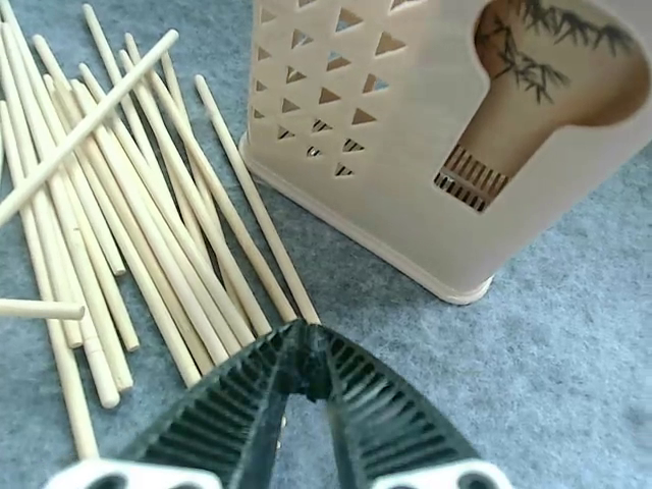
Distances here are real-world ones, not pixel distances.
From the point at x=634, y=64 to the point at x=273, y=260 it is 14.8 centimetres.
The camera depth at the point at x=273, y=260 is 20.7 centimetres.
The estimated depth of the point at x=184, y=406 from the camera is 9.0 centimetres.
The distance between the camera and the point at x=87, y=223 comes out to 18.9 centimetres.
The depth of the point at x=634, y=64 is 11.7 centimetres.
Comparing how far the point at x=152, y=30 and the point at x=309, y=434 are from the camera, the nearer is the point at x=309, y=434.
